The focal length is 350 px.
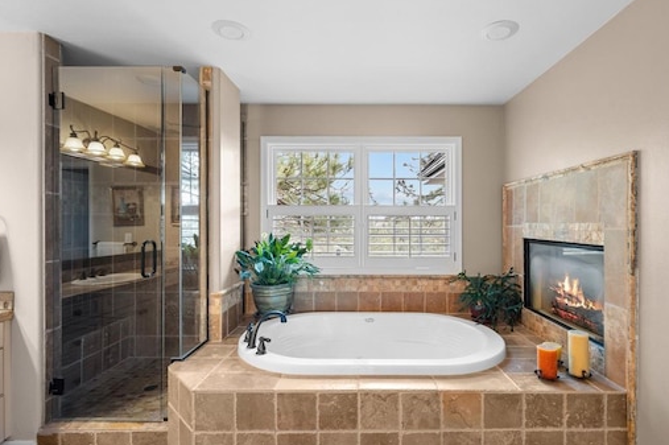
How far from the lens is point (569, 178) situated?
195 centimetres

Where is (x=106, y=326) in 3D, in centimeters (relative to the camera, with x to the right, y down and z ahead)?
(-168, 78, 280)

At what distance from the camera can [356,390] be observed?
64.0 inches

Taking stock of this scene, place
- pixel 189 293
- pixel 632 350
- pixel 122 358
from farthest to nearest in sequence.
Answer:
pixel 122 358 → pixel 189 293 → pixel 632 350

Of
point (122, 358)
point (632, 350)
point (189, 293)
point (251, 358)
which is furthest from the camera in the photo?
point (122, 358)

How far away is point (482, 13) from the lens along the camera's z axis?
1.61 metres

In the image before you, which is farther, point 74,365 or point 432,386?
point 74,365

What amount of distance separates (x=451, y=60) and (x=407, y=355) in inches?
80.6

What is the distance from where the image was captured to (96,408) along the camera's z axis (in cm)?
226

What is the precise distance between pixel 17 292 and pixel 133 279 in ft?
2.52

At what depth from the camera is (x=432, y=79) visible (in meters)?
2.38

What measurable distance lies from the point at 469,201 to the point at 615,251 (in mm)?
1389

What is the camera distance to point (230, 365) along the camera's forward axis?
1991mm

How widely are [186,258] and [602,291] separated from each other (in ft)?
7.92

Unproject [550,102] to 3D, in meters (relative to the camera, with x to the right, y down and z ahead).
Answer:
(1.39, -0.77, 2.15)

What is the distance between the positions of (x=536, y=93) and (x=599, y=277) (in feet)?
4.35

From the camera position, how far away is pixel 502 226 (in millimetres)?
2861

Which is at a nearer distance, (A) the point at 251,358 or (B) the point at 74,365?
(A) the point at 251,358

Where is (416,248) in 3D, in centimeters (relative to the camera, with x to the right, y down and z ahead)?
(71, 23, 296)

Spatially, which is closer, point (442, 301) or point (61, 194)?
point (61, 194)

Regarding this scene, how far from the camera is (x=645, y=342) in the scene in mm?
1406

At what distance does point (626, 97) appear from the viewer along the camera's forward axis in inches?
59.6

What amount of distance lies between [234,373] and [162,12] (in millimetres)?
1790
